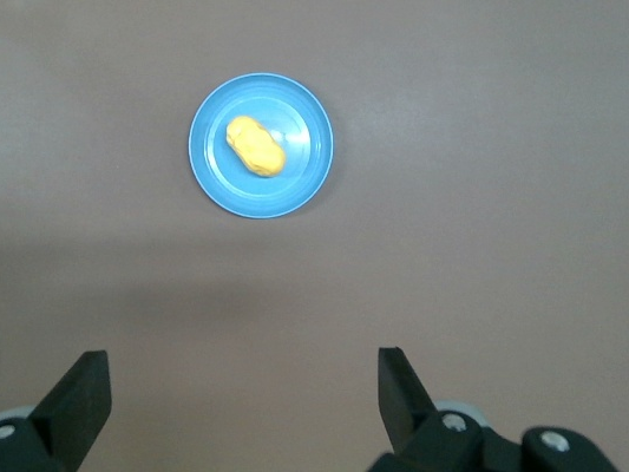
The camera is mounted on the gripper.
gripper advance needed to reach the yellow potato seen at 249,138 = 438mm.
